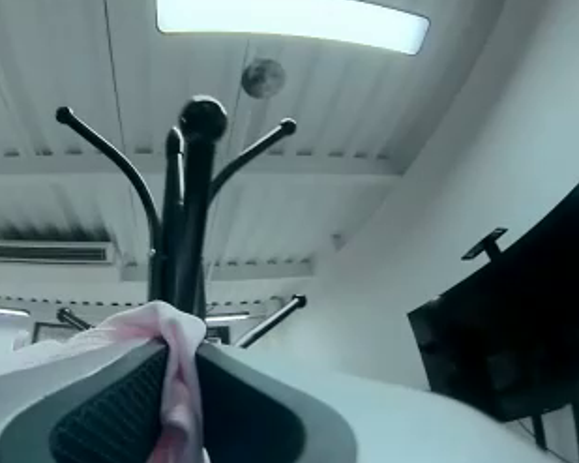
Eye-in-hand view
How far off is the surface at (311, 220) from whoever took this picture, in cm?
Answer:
289.5 cm
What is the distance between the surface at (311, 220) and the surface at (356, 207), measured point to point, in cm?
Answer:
45.3 cm
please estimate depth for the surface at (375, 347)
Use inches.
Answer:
103.6 in
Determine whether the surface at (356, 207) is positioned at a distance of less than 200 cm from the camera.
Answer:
no
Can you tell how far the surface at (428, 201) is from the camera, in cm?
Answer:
214.3 cm
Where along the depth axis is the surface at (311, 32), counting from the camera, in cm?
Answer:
97.0 cm
